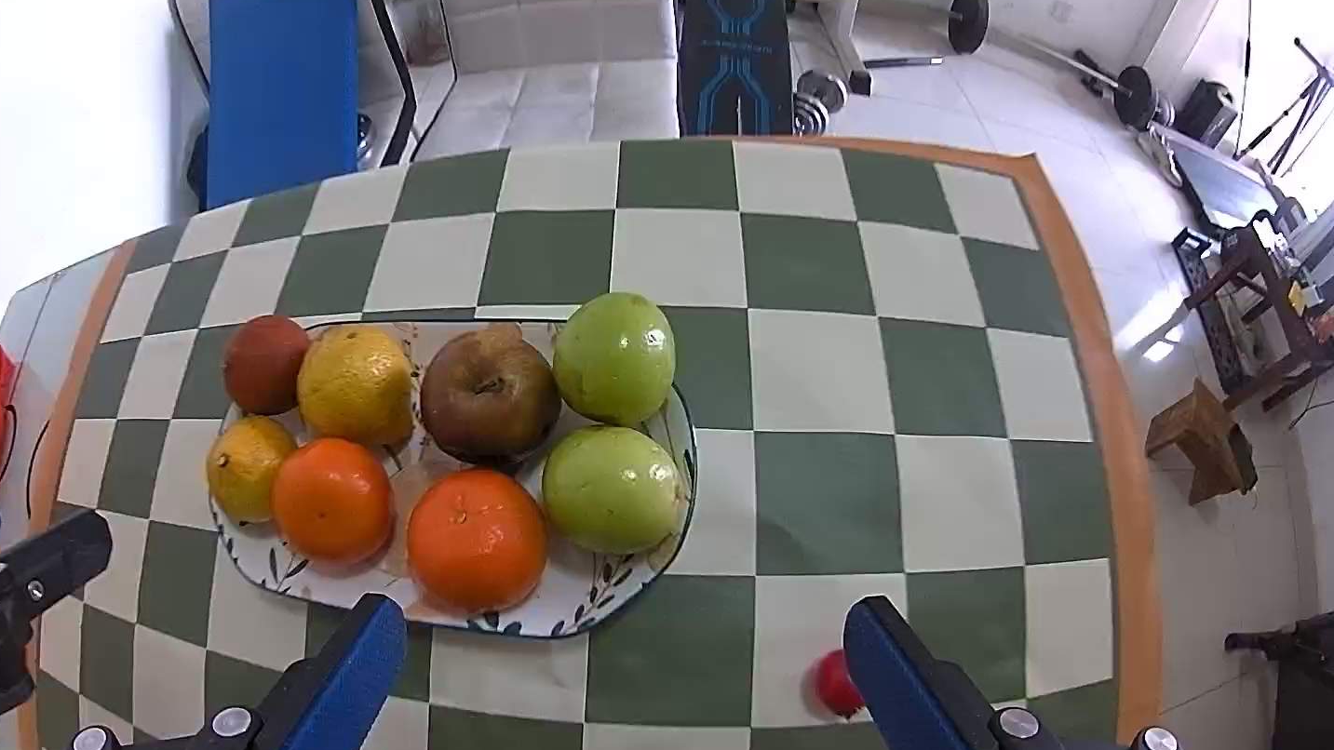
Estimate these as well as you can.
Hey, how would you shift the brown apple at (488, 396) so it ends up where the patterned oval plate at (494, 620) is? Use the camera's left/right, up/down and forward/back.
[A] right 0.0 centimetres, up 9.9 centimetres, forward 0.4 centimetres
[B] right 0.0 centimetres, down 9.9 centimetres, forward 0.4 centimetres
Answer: [B]
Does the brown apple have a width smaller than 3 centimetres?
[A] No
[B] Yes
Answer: [A]
